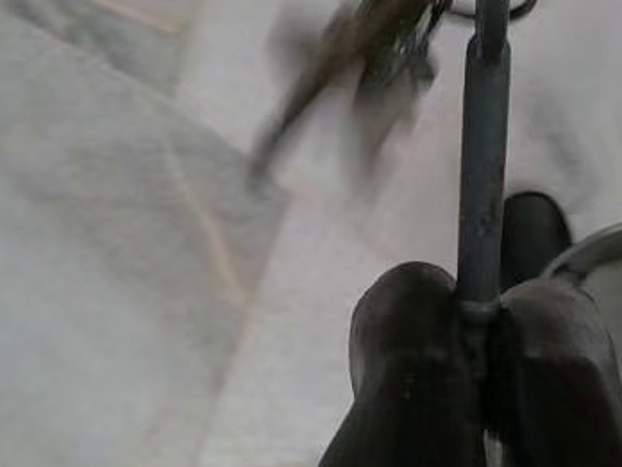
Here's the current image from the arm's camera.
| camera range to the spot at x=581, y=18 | 60 centimetres. |
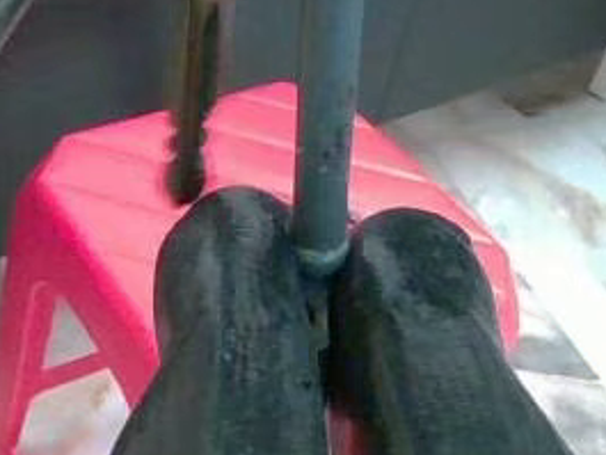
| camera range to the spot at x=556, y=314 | 127 centimetres. |
